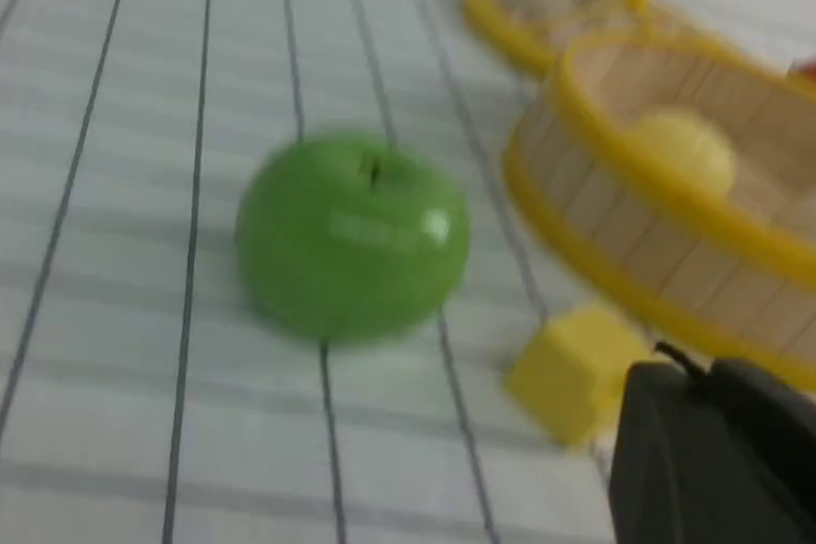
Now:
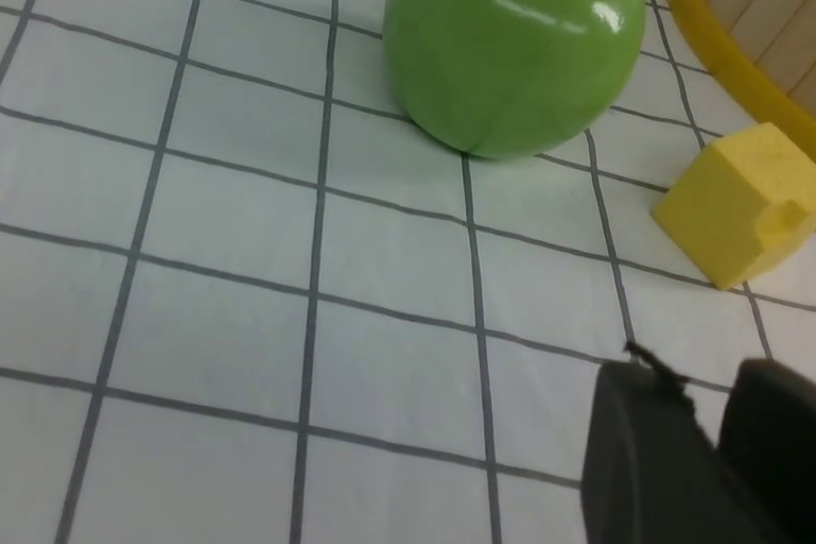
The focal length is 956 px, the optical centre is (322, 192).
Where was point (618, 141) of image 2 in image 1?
[466, 320]
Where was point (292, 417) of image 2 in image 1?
out of view
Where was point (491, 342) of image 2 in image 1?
[350, 528]
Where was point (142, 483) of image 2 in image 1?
out of view
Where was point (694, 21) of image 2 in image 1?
[531, 209]
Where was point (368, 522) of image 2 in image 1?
out of view
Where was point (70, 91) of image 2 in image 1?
out of view
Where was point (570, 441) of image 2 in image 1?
out of view
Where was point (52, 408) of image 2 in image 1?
out of view
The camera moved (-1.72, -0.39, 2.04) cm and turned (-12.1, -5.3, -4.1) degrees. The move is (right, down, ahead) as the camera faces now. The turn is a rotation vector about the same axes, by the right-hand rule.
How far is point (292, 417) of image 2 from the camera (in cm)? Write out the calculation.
Match in image 1: out of view, so can't triangulate
Depth by eye ≈ 22.5 cm
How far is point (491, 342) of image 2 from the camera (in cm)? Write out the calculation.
Match in image 1: (350, 528)
Lens distortion: small
Corrected for the turn = (350, 528) rotated by (12.1, 5.3, 4.1) degrees = (420, 319)
Parallax in x = 420 - 491 = -71 px
Pixels from centre = 420 - 322 = 98 px
Depth = (focal length × move right - pixels from centre × move ahead) / parallax = (956 × (-1.72) - 98 × 2.04) / (-71) = (-1644.32 - 199.92) / (-71) = -1844.24 / (-71) = 26.0 cm
